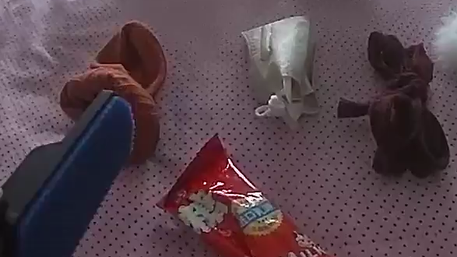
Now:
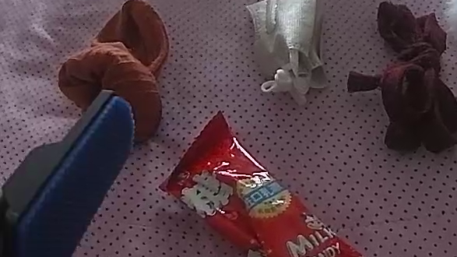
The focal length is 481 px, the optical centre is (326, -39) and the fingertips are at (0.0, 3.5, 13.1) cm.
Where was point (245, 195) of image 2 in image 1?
[239, 214]
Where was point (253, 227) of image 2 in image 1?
[246, 244]
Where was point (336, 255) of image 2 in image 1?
out of view
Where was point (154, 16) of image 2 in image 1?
[152, 40]
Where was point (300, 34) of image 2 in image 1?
[294, 62]
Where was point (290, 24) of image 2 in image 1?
[283, 52]
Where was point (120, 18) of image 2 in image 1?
[119, 40]
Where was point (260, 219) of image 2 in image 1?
[253, 236]
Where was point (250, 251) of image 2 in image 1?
out of view
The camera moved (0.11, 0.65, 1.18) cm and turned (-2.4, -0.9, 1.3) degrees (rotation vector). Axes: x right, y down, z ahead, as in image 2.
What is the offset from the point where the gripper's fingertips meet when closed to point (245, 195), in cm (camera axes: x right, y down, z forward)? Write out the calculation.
In image 1: (239, 214)
Lens distortion: too large to triangulate
Estimated depth ≈ 17.7 cm
Right of the camera ≈ -3.3 cm
Down from the camera ≈ 9.5 cm
From the fingertips = (right, down, depth) - fingertips = (-3.3, 9.5, 17.7) - (0.0, 3.5, 13.1) = (-3.3, 6.0, 4.6) cm
Would closing now pinch that exact spot? no
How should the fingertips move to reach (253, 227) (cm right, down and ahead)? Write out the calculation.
In image 1: (246, 244)
Lens distortion: too large to triangulate
Estimated depth ≈ 16.8 cm
Right of the camera ≈ -2.9 cm
Down from the camera ≈ 10.6 cm
From the fingertips = (right, down, depth) - fingertips = (-2.9, 10.6, 16.8) - (0.0, 3.5, 13.1) = (-2.9, 7.1, 3.7) cm
Would closing now pinch that exact spot? no
